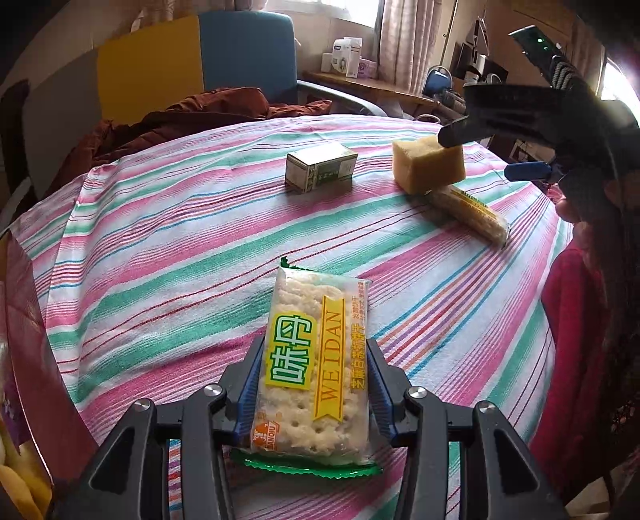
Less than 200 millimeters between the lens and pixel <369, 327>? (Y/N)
Y
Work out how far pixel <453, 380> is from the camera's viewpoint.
117 millimeters
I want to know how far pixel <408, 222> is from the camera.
205 millimeters
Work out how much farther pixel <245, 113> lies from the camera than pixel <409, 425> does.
347 millimeters
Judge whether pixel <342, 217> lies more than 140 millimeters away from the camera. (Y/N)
Y
